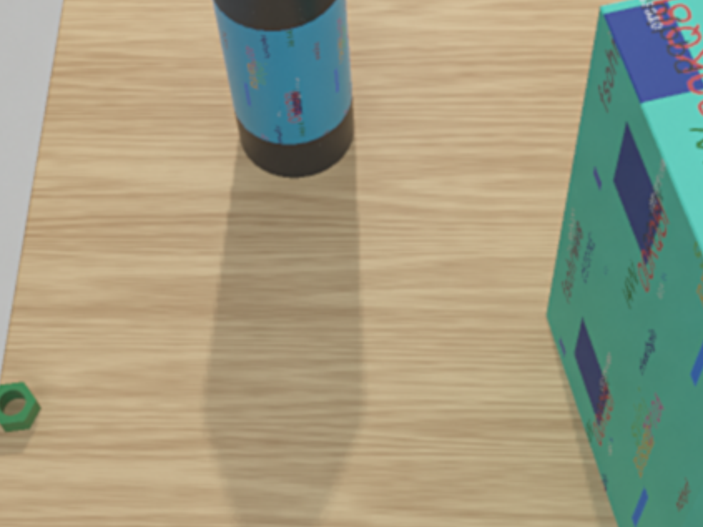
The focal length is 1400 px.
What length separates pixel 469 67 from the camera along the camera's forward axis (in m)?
0.934

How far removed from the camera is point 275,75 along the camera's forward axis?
802mm

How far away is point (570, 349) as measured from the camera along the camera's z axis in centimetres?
79.5

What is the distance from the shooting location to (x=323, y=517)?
787 mm

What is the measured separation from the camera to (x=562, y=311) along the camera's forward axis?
2.605 ft

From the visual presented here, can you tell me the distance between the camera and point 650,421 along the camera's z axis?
2.165 ft

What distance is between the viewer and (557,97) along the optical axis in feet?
3.017

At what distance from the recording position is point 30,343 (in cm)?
84.8
